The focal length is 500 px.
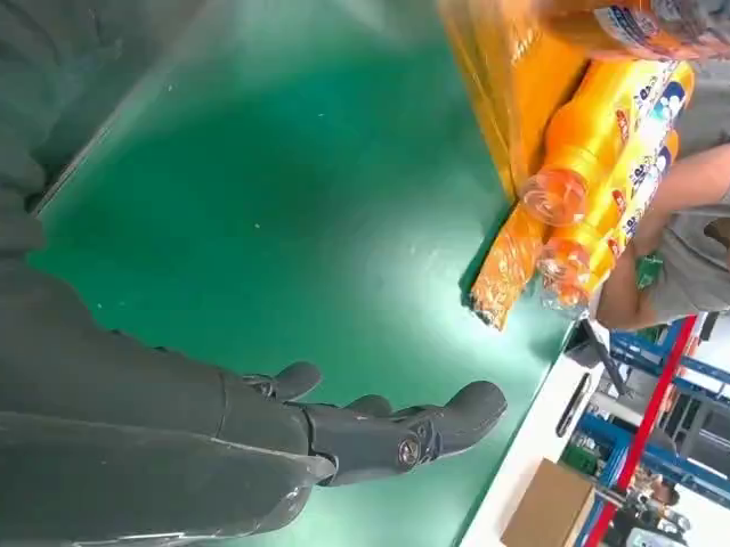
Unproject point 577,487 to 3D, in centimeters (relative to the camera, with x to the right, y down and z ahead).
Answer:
(48.7, 48.9, 110.0)

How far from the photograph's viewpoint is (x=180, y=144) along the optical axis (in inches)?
8.56

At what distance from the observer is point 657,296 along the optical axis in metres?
0.953

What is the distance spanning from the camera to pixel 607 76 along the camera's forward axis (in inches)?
18.57

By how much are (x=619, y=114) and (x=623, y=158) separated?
2.99 inches

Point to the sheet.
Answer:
(505, 80)

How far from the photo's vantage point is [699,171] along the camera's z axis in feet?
2.483

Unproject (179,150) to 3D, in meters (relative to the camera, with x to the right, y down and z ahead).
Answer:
(-0.081, -0.054, 0.218)

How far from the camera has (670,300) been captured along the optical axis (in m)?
0.942

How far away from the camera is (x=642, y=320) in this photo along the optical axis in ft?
3.296

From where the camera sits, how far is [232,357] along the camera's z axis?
282 millimetres

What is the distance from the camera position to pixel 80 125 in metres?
0.187

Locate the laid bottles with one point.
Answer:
[603,171]
